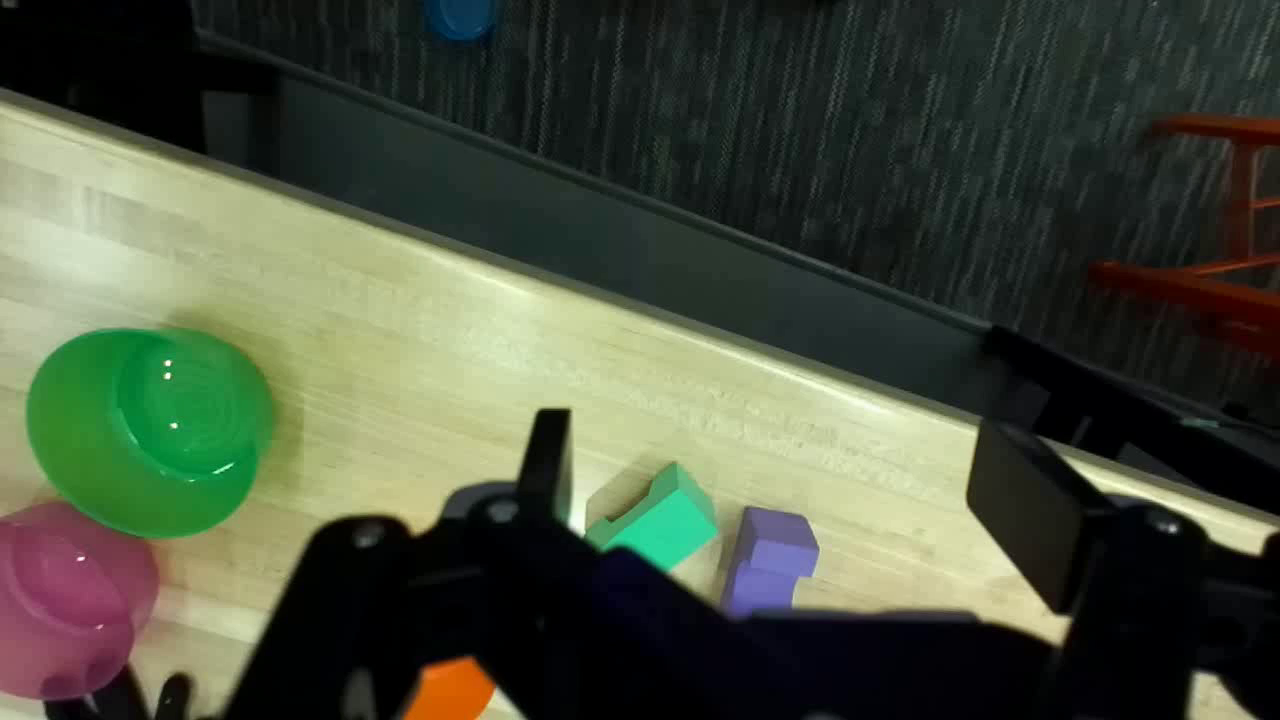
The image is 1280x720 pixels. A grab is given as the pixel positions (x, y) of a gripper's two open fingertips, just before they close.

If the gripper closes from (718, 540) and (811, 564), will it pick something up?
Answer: Yes

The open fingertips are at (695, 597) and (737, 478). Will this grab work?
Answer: No

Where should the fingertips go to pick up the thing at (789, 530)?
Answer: [[723, 605], [771, 489]]

